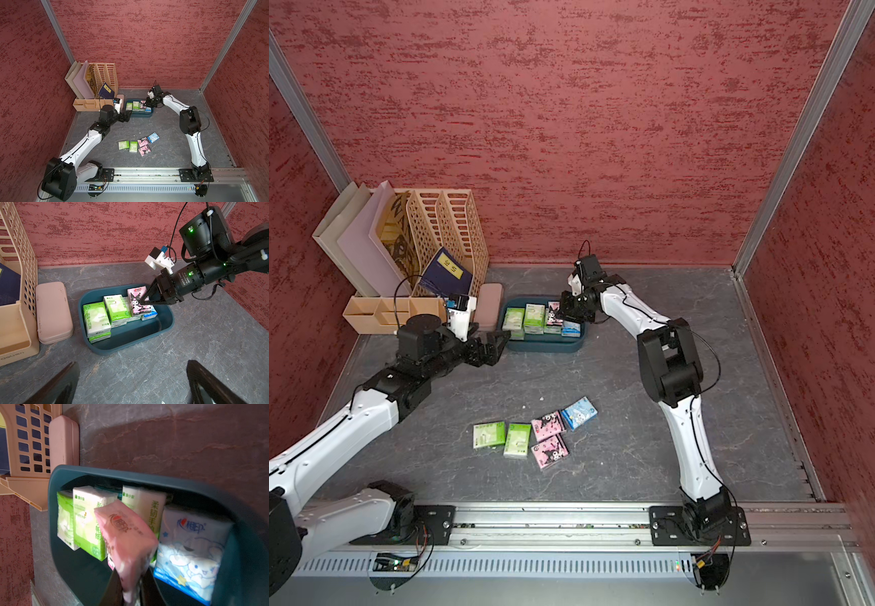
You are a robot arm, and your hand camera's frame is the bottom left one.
(1) Which object has the greater depth, the blue packet seen at <190, 554> or the surface at <67, 564>?
Solution: the surface at <67, 564>
(2) farther from camera: the surface at <145, 503> or the surface at <100, 415>?
Solution: the surface at <100, 415>
(3) I want to know how far the blue packet seen at <190, 554> is from the surface at <145, 503>. Use cm. Round it.
Solution: 6 centimetres
(4) For this image, determine the depth of the surface at <162, 550>. Use cm. Round it.
Solution: 11 centimetres
(5) What is the Euclidean distance between the surface at <100, 415> and the surface at <41, 584> in cm? Round it.
Solution: 62 centimetres
